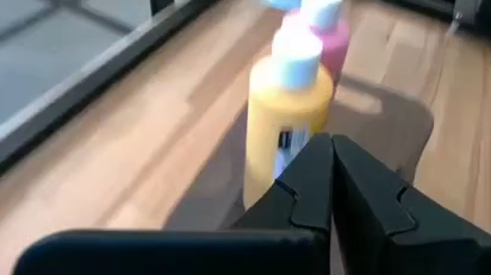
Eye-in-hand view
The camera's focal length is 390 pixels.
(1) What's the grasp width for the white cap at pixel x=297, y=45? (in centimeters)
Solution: 2.6 centimetres
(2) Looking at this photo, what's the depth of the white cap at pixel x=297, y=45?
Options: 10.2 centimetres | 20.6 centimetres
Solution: 20.6 centimetres
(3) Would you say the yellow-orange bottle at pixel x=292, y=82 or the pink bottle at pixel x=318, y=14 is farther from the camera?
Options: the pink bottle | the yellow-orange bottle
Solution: the pink bottle
